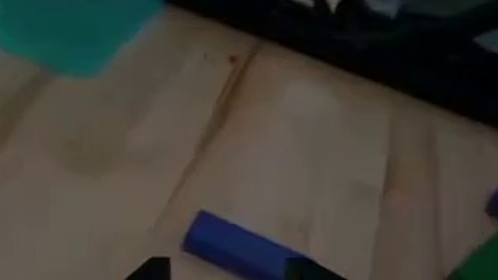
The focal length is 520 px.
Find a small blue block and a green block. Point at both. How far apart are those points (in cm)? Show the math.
Small blue block: pixel (221, 242), depth: about 30.2 cm
Green block: pixel (487, 268), depth: about 34.0 cm
Difference in the image plane: about 18.1 cm
Depth difference = 34.0 - 30.2 = 3.8 cm
Distance = sqrt(difference in the image plane^2 + depth difference^2) = sqrt(18.1^2 + 3.8^2) = 18.5 cm
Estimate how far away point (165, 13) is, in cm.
52.3
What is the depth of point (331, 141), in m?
0.426
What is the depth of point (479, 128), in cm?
49.8
